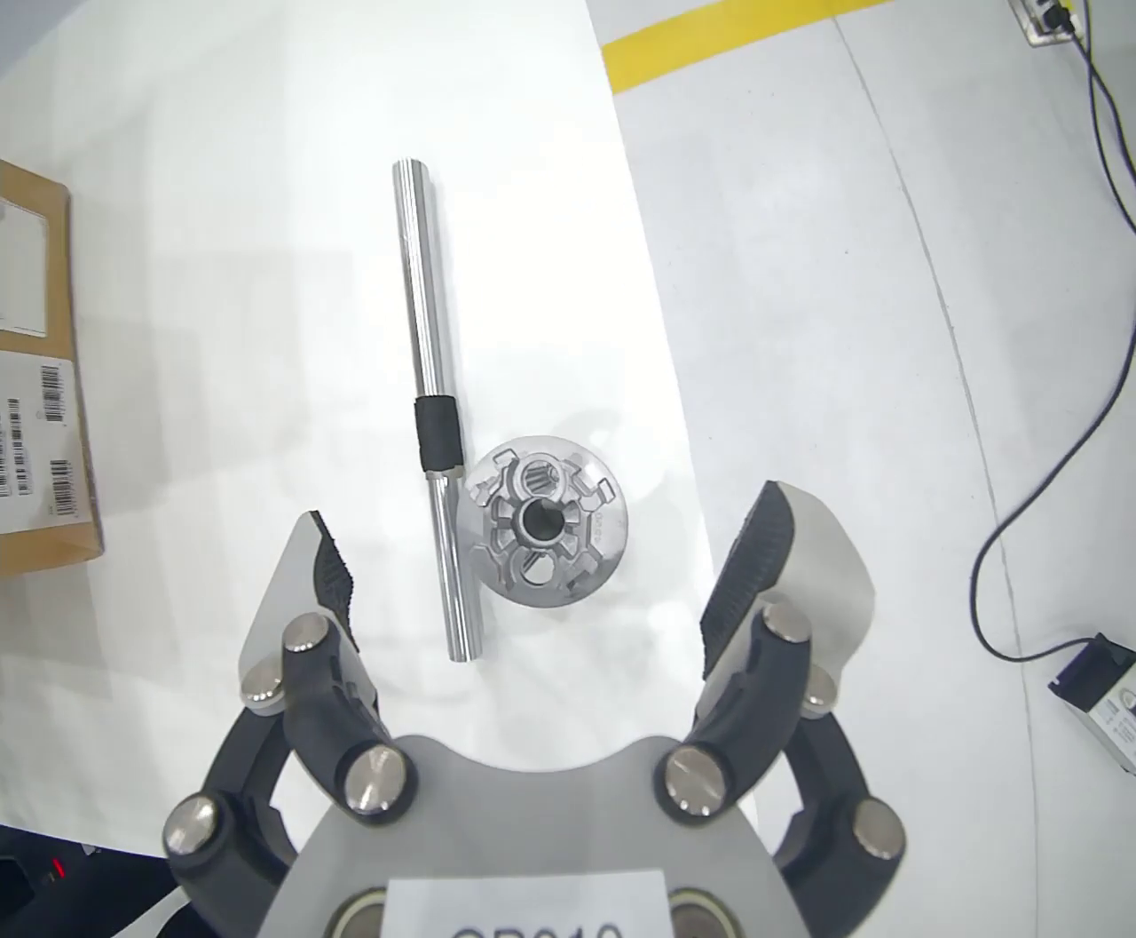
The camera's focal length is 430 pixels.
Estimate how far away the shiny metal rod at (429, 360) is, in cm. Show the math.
Actual size ≈ 23.2 cm
Edges: (405, 159), (467, 659)
Size in the image = √((467 - 405)² + (659 - 159)²) = 504 px
Depth = focal length × actual size / size in the image = 430 × 23.2 / 504 = 19.8 cm
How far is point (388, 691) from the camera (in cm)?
22.2
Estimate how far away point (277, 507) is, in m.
0.228
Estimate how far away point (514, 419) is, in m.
0.198
